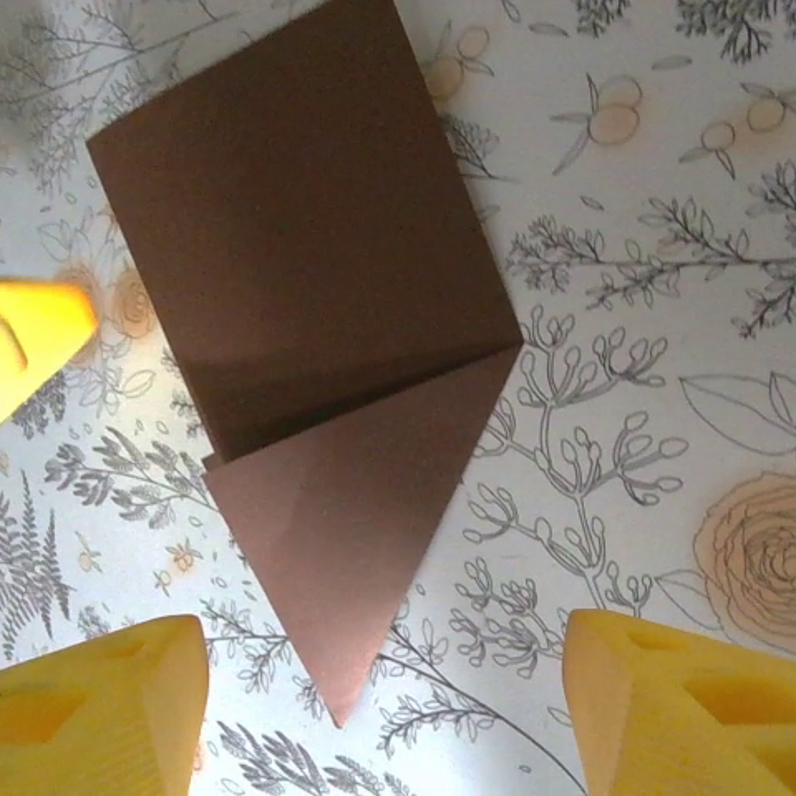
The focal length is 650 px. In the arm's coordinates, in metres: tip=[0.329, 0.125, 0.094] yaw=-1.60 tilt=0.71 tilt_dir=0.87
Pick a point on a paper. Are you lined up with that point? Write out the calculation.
Paper: at (315, 315)
Where the gripper would land if lowered straight down: (562, 532)
Gap right in the image ≈ -0.061 m
Gap up in the image ≈ 0.055 m
Image right, in the arm's axes = (cos(yaw), sin(yaw)) = (cos(-1.60), sin(-1.60)) = (-0.029, -1.000)
Image up, in the arm's axes = (-sin(yaw), cos(yaw)) = (1.000, -0.029)
Move = gap right × image right + gap up × image up = -0.061 × (-0.029, -1.000) + 0.055 × (1.000, -0.029) = (0.057, 0.059) m
New position = tip + move = (0.329, 0.125) + (0.057, 0.059) = (0.386, 0.184) m
Length of the move = √(0.057² + 0.059²) = 0.082 m
Lined up (within 0.02 m)? 0.082 ≥ 0.02, so no
